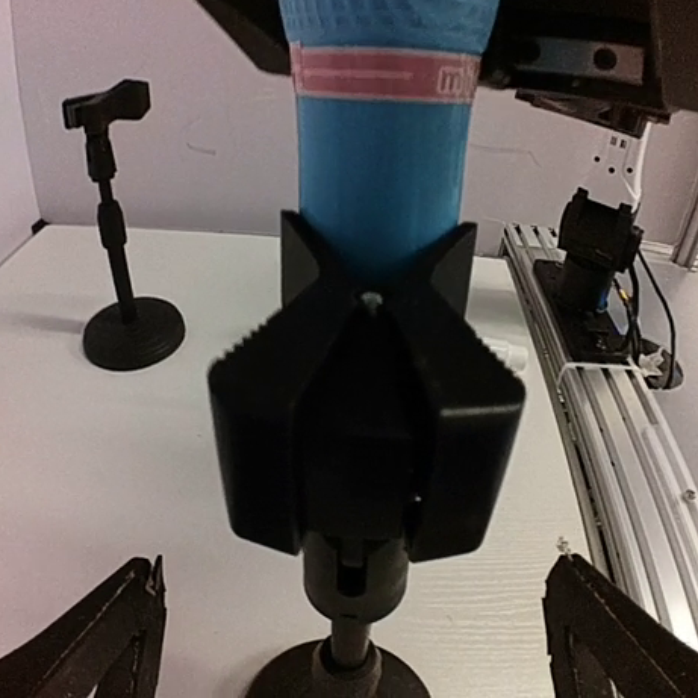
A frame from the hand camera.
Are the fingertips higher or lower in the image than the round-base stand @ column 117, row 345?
Lower
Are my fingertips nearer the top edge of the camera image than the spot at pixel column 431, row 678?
Yes
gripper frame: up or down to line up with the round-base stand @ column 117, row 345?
Down
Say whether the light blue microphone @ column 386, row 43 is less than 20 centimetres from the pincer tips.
Yes
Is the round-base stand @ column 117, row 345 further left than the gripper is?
Yes
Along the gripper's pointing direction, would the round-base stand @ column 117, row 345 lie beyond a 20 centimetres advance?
Yes
